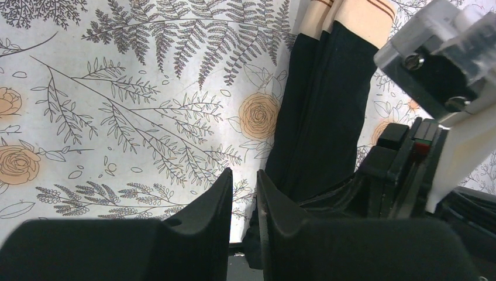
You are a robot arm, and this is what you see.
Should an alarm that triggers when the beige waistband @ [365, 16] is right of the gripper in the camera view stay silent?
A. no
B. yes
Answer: A
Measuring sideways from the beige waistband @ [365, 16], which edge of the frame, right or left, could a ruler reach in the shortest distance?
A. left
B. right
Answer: B
